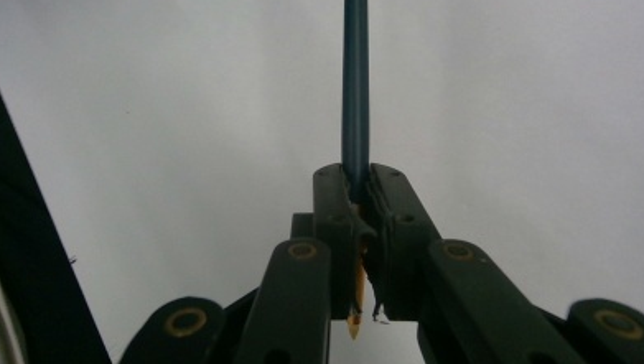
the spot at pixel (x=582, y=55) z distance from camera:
167 millimetres.
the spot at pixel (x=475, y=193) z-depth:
162 millimetres.
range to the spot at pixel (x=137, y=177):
181 millimetres.
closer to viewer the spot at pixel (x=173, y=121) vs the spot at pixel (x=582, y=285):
The spot at pixel (x=582, y=285).
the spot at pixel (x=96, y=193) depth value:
182 millimetres.
